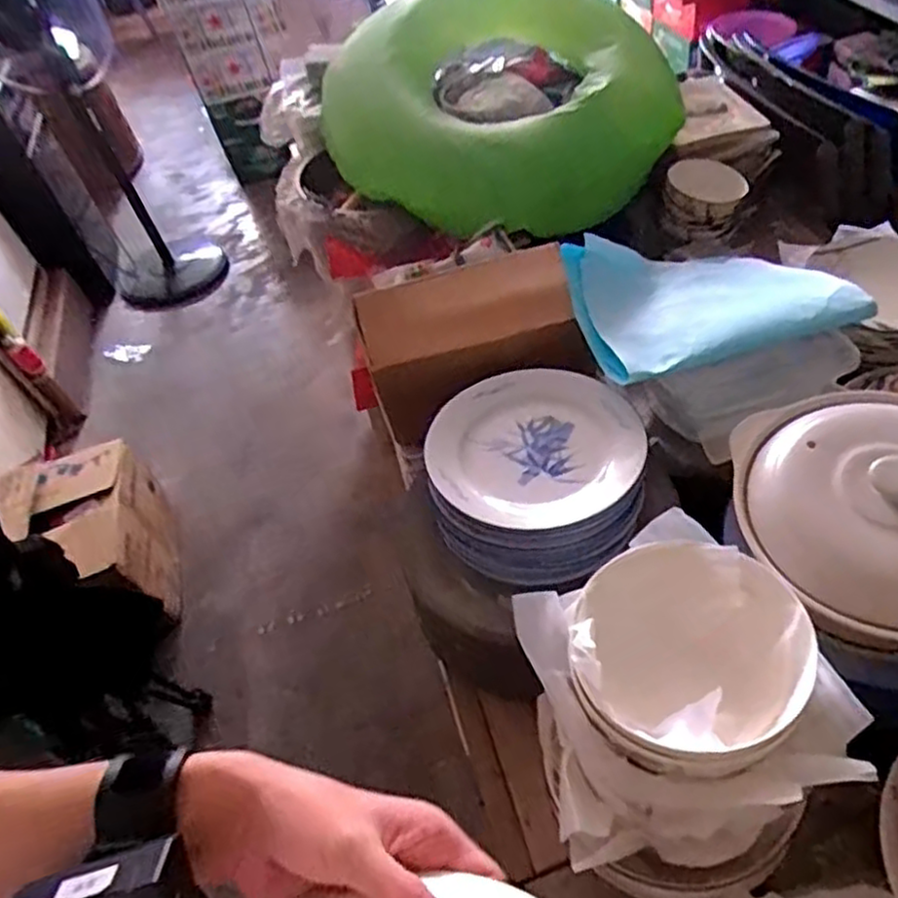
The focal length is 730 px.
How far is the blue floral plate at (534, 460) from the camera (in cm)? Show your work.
Edge pixels: (423, 449), (647, 449)
Actual span ≈ 20.3 cm
Span in pixels = 647 - 423 = 224 px
Depth = focal length × actual span / span in pixels = 730 × 20.3 / 224 = 66.2 cm
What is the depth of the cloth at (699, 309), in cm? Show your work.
Edge pixels: (597, 366), (873, 299)
Actual span ≈ 29.2 cm
Span in pixels = √((873 - 597)² + (366 - 299)²) = 284 px
Depth = focal length × actual span / span in pixels = 730 × 29.2 / 284 = 75.1 cm
